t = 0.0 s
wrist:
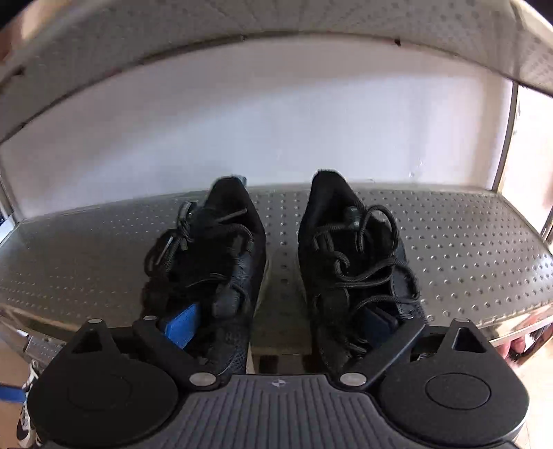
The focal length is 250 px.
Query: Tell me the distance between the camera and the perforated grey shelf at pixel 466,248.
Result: 249 mm.
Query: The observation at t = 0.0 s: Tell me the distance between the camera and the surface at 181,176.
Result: 388 mm.
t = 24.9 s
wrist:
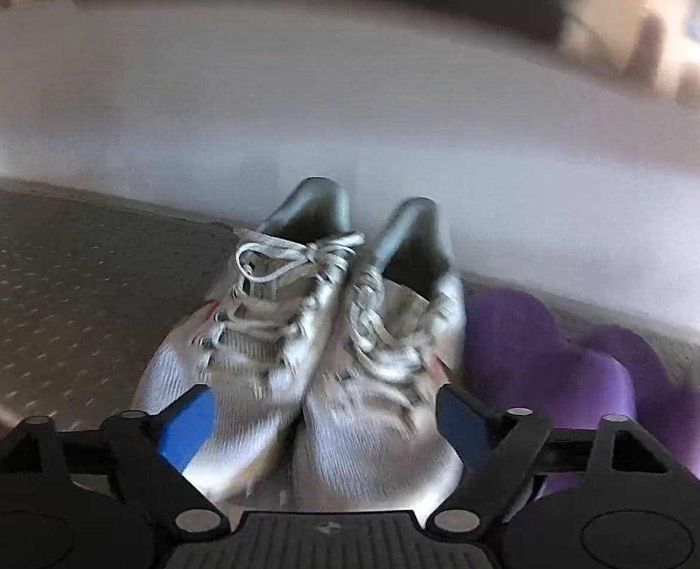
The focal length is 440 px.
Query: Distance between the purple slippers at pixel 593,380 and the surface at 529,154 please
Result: 218 mm.
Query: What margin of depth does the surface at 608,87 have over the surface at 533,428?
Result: 220 mm.
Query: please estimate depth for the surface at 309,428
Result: 209 mm.
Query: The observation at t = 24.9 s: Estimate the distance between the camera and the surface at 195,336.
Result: 246 mm.
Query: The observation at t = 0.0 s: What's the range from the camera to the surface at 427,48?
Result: 244 mm.
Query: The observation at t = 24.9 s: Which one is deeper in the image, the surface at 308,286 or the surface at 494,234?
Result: The surface at 494,234.
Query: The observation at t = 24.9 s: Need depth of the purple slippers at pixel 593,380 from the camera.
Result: 219 mm.
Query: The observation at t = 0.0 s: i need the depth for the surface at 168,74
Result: 287 mm.
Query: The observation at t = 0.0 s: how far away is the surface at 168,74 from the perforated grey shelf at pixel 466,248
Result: 462 mm.
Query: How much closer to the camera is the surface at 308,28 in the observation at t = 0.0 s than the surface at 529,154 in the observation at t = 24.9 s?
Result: 119 mm.
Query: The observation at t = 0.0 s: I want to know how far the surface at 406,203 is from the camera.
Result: 324 mm.
